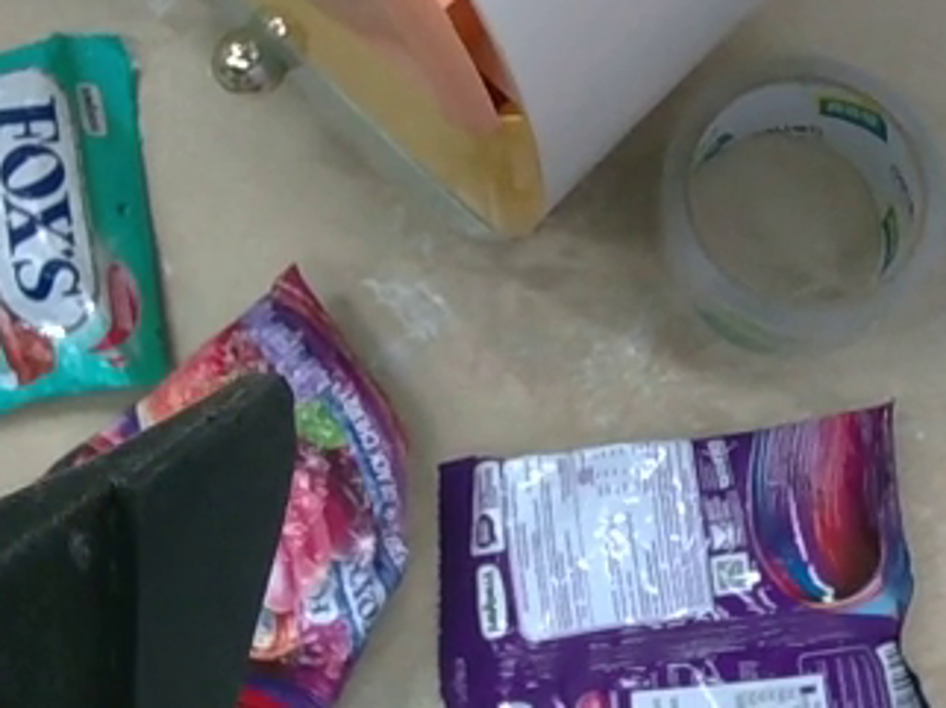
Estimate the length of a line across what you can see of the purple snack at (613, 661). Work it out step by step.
Physical size ≈ 14.6 cm
Opposite edges: (444, 686), (901, 621)
Apparent size = √((901 − 444)² + (686 − 621)²) = 462 px
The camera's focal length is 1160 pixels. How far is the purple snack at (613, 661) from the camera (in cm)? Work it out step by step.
Distance = focal length × physical size ÷ apparent size = 1160 × 14.6 ÷ 462 = 36.7 cm
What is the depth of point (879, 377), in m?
0.412
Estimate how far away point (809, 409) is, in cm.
40.8
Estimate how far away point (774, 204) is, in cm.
42.8
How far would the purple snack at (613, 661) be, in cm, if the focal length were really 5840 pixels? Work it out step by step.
Distance = focal length × physical size ÷ apparent size = 5840 × 14.6 ÷ 462 = 184.6 cm
